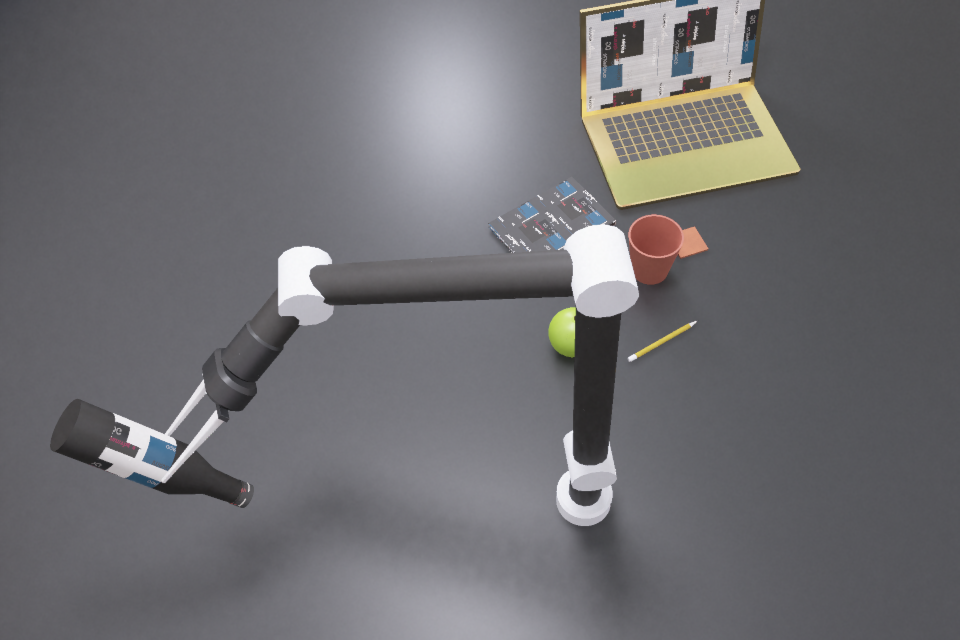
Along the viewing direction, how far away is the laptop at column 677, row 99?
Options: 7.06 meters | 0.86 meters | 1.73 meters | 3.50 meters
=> 1.73 meters
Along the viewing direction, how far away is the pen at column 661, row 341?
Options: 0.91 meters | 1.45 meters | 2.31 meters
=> 1.45 meters
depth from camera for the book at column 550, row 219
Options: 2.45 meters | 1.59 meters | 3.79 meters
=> 1.59 meters
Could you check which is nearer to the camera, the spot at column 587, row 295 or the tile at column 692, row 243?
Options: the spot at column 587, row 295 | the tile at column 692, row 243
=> the spot at column 587, row 295
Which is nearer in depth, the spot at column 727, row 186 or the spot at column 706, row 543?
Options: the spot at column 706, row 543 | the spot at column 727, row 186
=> the spot at column 706, row 543
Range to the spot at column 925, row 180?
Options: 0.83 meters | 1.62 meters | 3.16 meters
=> 1.62 meters
